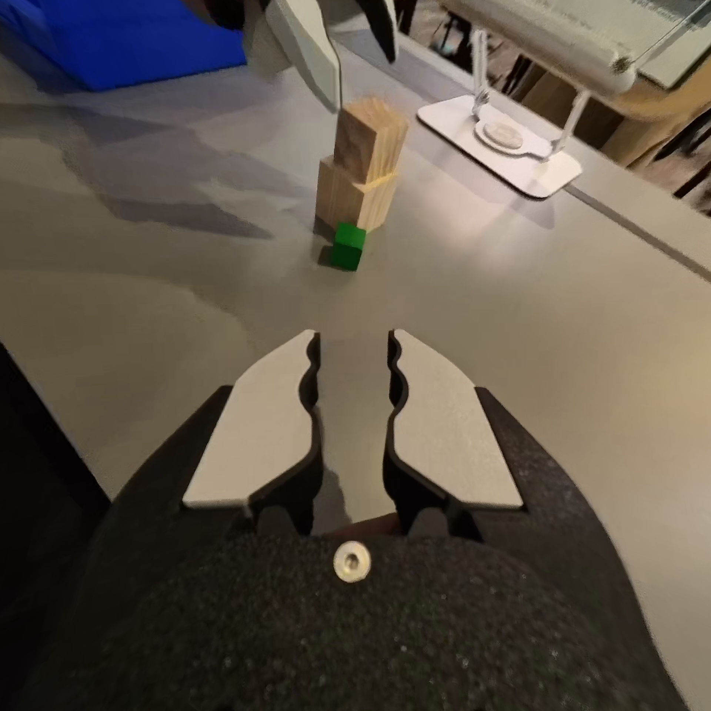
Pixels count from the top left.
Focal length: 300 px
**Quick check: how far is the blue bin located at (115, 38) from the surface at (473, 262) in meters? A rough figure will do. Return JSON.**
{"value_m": 0.42}

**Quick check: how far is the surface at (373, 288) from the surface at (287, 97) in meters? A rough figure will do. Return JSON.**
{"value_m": 0.32}

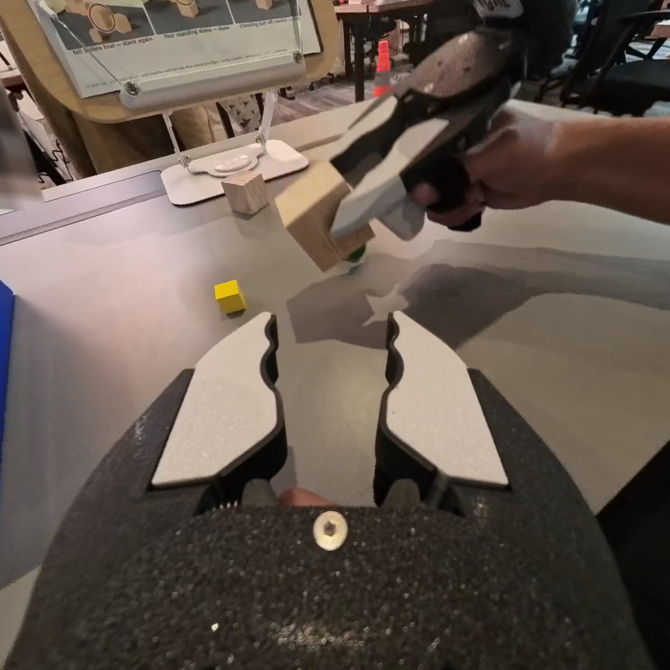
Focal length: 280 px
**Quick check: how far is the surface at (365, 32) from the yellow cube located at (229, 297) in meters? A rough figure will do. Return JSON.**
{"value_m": 2.99}

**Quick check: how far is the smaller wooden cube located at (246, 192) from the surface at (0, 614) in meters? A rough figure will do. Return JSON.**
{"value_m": 0.39}

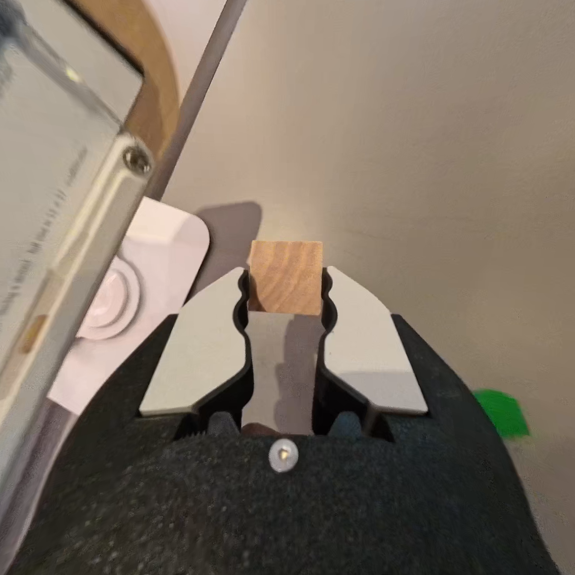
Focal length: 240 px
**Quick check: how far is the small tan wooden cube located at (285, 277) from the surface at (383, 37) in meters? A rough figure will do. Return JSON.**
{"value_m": 0.30}

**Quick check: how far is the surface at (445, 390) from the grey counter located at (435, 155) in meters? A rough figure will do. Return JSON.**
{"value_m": 0.24}

